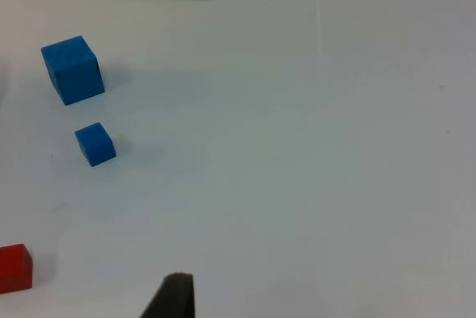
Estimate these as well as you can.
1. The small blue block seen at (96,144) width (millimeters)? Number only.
32
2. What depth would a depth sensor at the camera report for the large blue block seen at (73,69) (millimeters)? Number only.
549
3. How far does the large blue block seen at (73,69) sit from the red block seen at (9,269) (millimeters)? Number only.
235
